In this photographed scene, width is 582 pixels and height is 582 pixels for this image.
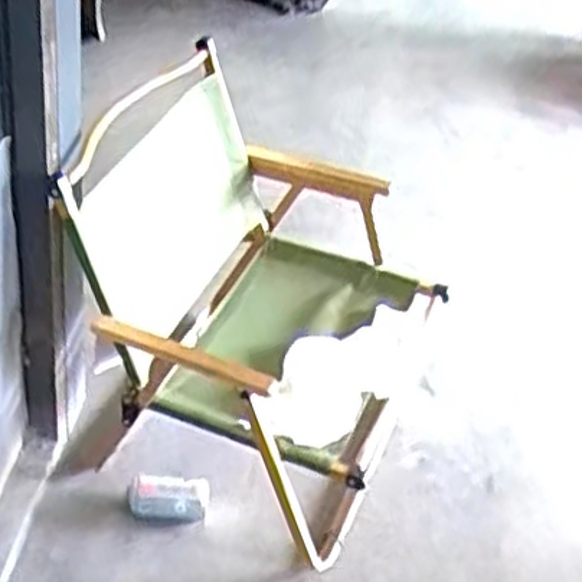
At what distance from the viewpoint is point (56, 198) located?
127.9cm

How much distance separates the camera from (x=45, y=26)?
107.0 cm

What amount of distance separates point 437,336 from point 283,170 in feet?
1.343

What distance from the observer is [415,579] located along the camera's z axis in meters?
1.599

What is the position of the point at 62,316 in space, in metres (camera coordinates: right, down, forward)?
(-0.361, 0.040, 1.503)

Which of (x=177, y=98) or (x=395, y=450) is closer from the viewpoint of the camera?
(x=177, y=98)

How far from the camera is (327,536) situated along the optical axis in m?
1.588

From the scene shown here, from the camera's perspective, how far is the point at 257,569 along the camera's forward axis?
1606 mm

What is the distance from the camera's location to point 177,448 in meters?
1.672

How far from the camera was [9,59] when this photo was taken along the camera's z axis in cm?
112.8

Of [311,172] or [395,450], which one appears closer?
[311,172]

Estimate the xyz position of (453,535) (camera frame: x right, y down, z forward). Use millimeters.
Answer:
(280, 422, 1672)

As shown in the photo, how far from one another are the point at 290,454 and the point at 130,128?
1.849 ft

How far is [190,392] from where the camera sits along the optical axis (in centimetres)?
152.2

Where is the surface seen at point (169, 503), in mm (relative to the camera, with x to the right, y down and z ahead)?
(-205, 358, 1603)

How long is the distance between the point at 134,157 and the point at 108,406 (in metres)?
0.547

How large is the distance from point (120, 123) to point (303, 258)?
0.459 m

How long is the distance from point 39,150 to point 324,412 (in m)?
0.655

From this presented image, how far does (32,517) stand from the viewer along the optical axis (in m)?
1.579

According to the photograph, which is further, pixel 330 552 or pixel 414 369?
pixel 414 369

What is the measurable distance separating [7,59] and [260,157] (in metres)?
0.647
